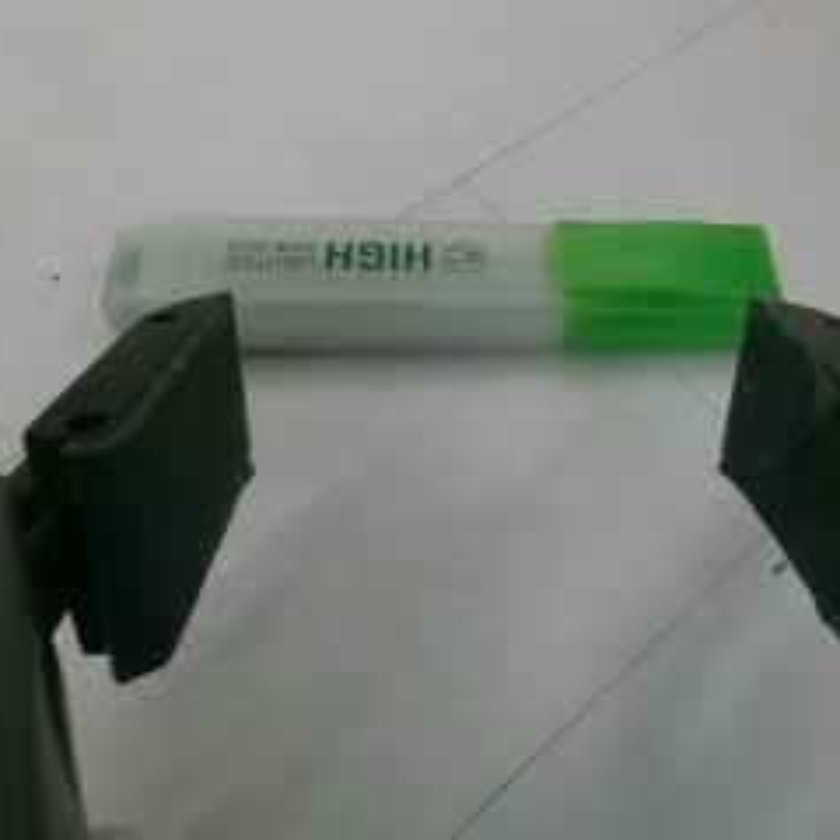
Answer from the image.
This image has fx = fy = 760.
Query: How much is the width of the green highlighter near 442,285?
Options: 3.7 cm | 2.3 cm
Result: 2.3 cm
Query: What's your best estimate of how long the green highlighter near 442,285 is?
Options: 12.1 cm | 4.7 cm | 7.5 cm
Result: 12.1 cm
